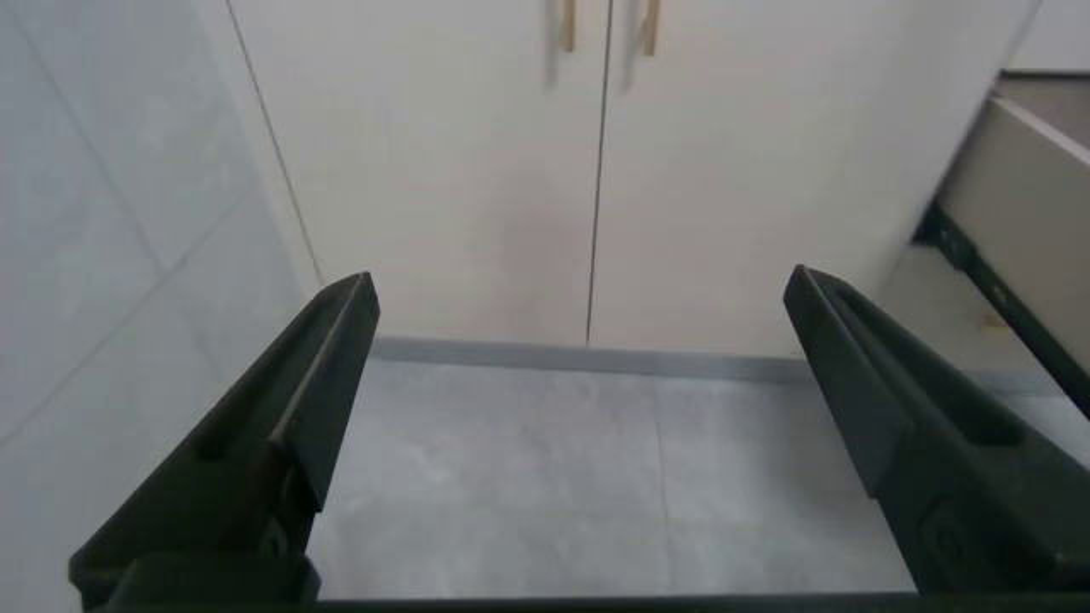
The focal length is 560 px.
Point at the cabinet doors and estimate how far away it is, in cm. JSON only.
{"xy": [595, 138], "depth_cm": 63.7}
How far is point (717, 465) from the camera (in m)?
0.853
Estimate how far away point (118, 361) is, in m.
0.503
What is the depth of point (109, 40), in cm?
47.4
